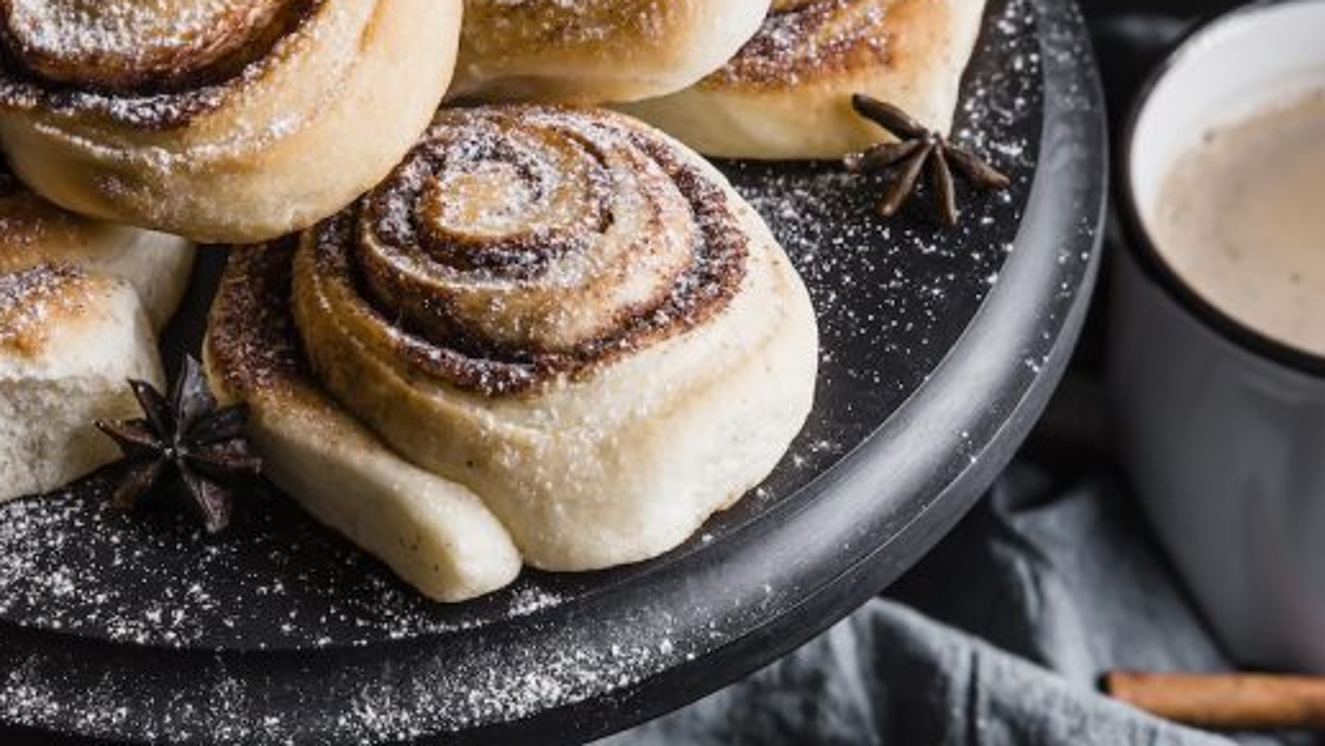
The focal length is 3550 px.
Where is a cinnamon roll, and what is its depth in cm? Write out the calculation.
Location: (524, 349)
Opposite edges: (216, 385), (811, 314)
Apparent size = sqrt((811 - 216)**2 + (385 - 314)**2) = 599 px
Actual size ~ 7.5 cm
Distance = focal length * actual size / apparent size = 3550 * 7.5 / 599 = 44.4 cm
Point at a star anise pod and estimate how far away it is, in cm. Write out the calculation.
Location: (180, 449)
Opposite edges: (129, 383), (231, 496)
Apparent size = sqrt((231 - 129)**2 + (496 - 383)**2) = 152 px
Actual size ~ 1.9 cm
Distance = focal length * actual size / apparent size = 3550 * 1.9 / 152 = 44.4 cm
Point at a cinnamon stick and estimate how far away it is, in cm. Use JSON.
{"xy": [1316, 703], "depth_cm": 60.4}
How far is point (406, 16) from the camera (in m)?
0.44
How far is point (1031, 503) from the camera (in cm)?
63.8
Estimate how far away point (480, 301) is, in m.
0.44
